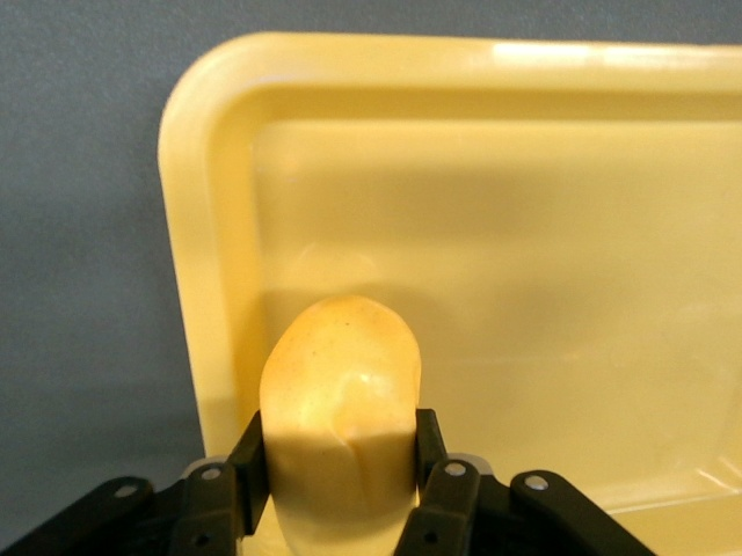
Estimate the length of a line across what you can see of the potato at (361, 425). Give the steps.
True span ≈ 4.6 cm
Opposite edges: (263, 425), (415, 425)
Span in pixels = 415 - 263 = 152 px
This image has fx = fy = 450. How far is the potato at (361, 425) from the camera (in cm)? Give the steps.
Distance = focal length × true span / span in pixels = 450 × 4.6 / 152 = 13.6 cm
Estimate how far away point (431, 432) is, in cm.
14.0
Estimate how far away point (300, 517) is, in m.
0.135
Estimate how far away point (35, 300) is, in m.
0.169
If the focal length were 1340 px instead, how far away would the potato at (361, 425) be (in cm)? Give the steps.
Distance = focal length × true span / span in pixels = 1340 × 4.6 / 152 = 40.6 cm
